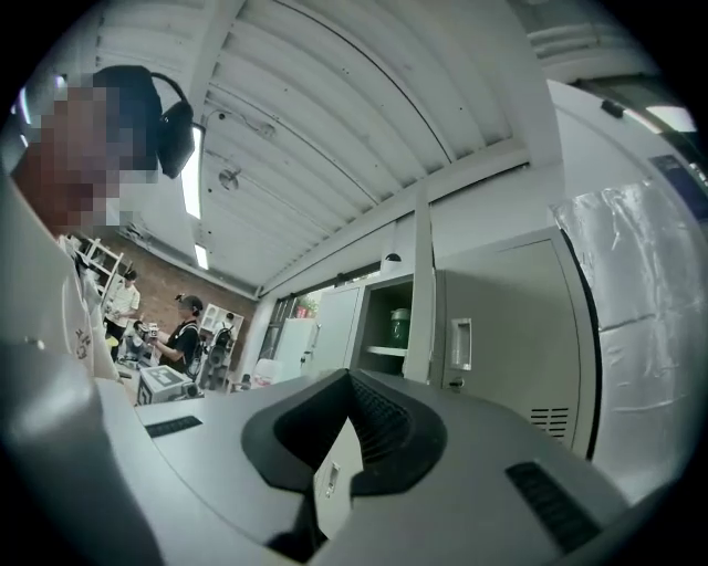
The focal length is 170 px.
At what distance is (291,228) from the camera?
2078mm

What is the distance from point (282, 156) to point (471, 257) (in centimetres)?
160.7

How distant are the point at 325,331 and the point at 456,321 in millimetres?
505

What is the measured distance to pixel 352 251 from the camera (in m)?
1.80

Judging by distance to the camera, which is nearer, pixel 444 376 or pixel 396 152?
pixel 444 376

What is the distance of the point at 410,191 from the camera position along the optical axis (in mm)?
1196

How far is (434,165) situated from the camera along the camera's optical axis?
1.03m

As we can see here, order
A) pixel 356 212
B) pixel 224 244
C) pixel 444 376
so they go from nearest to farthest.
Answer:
pixel 444 376, pixel 356 212, pixel 224 244

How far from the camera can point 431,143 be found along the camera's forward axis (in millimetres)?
883

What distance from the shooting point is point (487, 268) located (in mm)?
314

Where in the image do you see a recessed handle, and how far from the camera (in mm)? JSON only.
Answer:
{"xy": [459, 343], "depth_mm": 300}

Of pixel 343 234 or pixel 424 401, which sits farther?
pixel 343 234

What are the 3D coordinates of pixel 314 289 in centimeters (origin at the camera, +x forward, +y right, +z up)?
(291.1, -60.5, -6.0)

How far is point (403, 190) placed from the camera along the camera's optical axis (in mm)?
1279

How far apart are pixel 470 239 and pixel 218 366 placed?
191.96 inches

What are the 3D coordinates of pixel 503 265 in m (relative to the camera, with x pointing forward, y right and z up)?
(0.285, 0.337, 0.043)

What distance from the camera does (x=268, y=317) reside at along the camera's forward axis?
4.01 m

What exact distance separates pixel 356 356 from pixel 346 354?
35 millimetres
